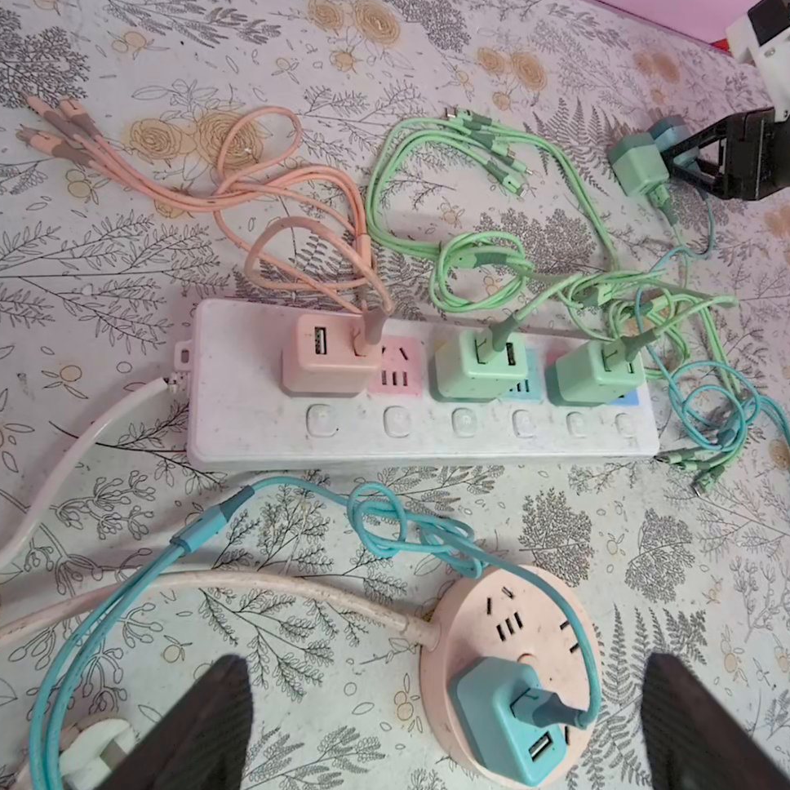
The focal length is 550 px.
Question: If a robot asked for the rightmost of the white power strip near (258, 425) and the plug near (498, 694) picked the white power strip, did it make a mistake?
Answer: Yes

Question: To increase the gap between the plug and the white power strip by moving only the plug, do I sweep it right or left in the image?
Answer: Right

